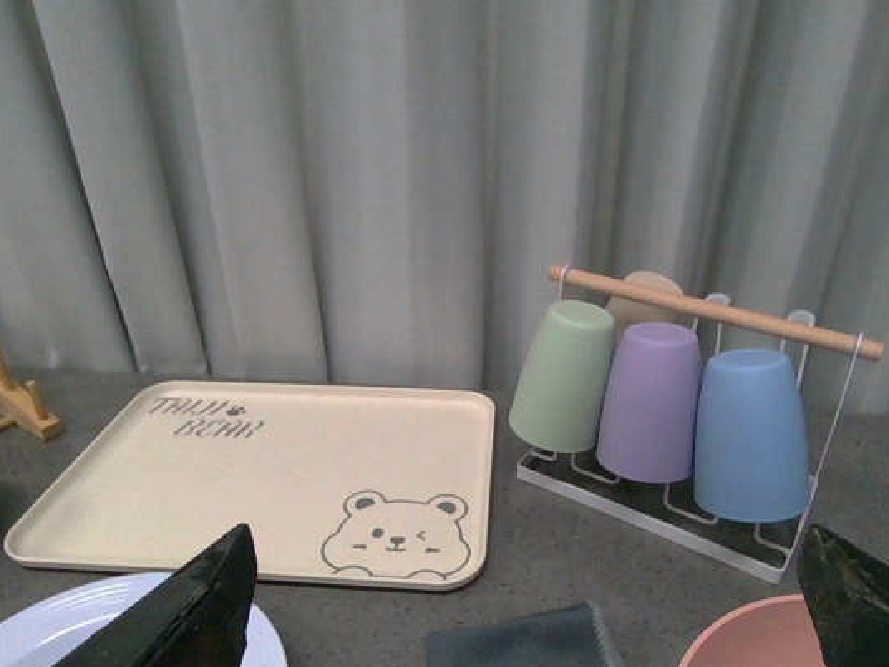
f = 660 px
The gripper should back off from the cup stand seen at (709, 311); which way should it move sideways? left
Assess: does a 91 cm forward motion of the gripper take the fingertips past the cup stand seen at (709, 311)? yes
